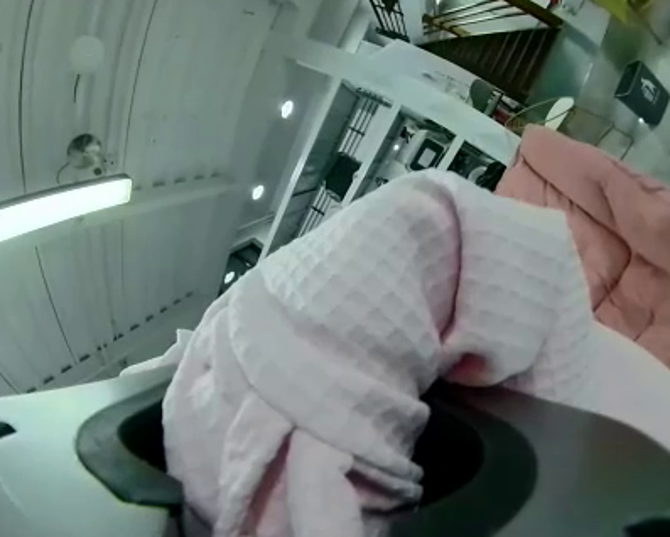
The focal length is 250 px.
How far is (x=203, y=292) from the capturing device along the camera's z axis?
3.65 meters

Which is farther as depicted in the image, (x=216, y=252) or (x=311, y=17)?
(x=216, y=252)

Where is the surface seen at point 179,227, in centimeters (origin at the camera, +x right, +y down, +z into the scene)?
(-167.4, -43.1, 242.5)

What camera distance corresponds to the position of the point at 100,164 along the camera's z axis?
3.966 ft

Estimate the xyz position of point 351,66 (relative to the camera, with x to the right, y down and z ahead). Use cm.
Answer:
(17.5, -157.0, 166.2)

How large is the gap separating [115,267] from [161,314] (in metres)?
1.44

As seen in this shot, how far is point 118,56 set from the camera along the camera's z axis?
2.836 ft

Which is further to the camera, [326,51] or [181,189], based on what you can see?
[181,189]

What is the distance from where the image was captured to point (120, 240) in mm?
1773

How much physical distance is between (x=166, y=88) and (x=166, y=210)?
1153 millimetres

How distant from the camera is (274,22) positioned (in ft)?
5.48

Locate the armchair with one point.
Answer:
[640,242]

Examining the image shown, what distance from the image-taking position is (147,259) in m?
2.24

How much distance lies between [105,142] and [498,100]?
415.9 centimetres

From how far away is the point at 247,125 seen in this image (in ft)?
7.21

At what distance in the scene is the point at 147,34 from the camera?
3.005 ft

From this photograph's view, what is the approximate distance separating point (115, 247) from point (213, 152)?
4.265 feet
